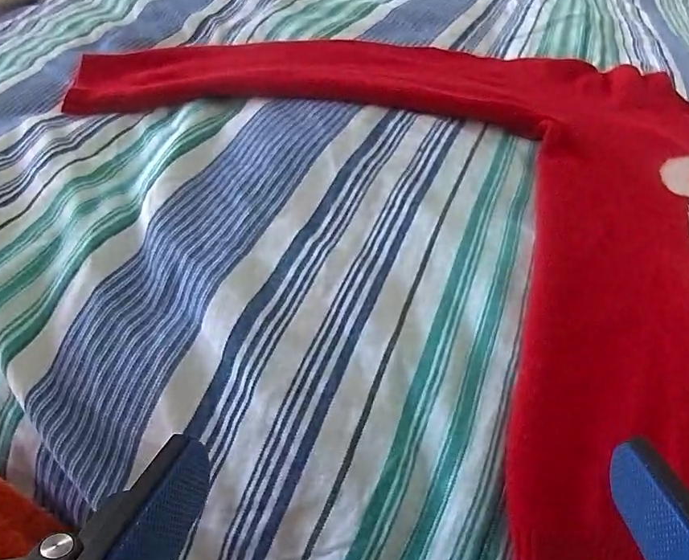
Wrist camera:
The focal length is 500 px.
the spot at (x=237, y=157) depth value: 25 cm.
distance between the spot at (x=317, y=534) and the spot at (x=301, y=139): 20 cm.
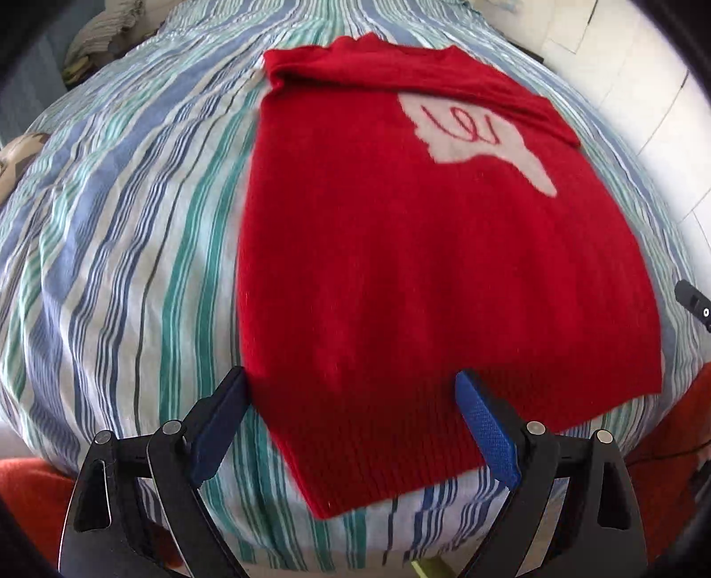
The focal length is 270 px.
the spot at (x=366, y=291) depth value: 12 cm.
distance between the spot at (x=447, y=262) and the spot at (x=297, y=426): 10 cm.
